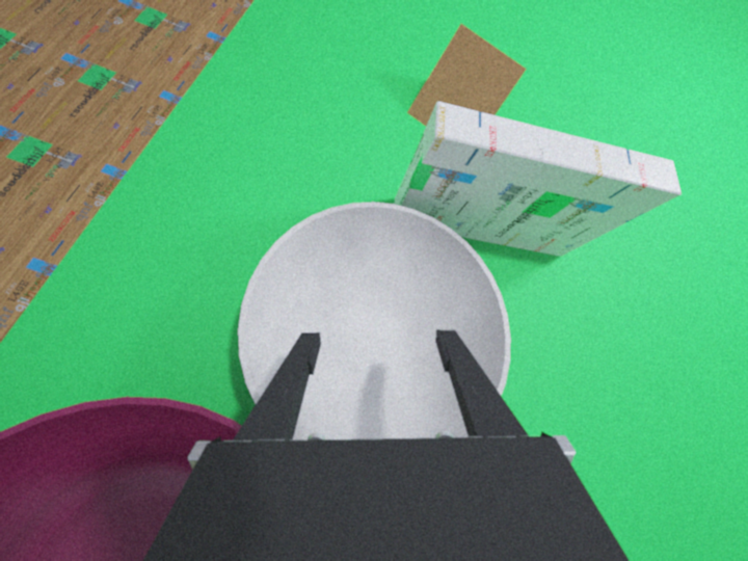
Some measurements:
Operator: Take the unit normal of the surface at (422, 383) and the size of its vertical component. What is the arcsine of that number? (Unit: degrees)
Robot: 58 deg
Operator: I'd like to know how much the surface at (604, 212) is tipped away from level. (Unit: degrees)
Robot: 90 deg
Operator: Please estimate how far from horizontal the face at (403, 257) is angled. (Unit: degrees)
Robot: 41 deg
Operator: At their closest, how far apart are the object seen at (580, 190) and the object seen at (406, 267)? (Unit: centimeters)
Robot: 1.2 cm
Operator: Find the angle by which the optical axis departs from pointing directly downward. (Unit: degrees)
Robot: 21 deg
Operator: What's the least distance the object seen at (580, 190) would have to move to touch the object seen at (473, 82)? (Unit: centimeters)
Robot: 5.9 cm
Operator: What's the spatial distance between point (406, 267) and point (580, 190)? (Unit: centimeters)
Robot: 11.2 cm
